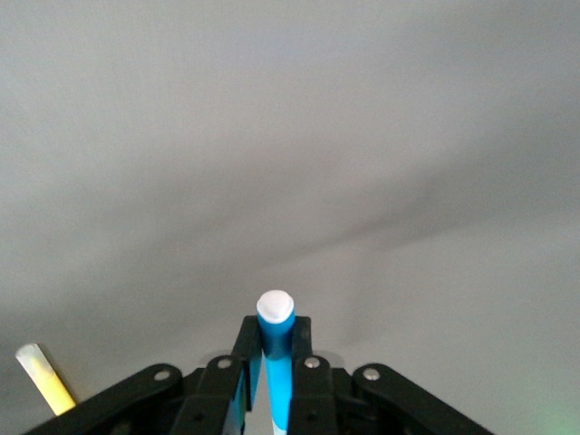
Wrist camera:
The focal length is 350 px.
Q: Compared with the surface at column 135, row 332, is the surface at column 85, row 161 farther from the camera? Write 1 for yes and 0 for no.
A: 0
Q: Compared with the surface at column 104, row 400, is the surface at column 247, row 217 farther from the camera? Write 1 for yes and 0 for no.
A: 1
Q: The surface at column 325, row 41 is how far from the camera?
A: 19.4 cm
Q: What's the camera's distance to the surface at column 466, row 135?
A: 21.7 cm
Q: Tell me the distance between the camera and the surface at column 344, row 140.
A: 21.9 cm
